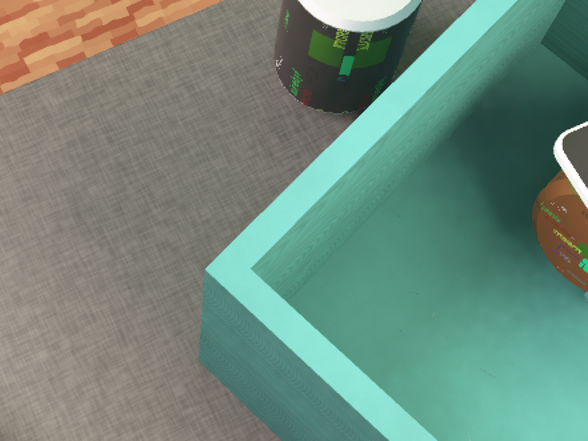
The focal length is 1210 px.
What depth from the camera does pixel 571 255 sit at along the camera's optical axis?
2.135ft

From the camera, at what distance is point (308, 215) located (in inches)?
20.81

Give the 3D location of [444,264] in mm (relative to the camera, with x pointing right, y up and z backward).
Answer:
(85, -25, -694)

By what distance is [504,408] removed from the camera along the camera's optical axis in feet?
2.196

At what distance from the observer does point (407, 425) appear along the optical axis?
49.2cm

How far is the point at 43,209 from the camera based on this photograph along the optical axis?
0.686 metres

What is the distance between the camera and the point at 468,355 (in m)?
0.678

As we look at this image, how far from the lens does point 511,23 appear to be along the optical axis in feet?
1.963

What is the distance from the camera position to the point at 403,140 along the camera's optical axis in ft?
1.939

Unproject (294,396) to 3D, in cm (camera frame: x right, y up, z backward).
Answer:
(0.0, -8.0, -55.7)

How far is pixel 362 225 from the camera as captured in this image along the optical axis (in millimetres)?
695
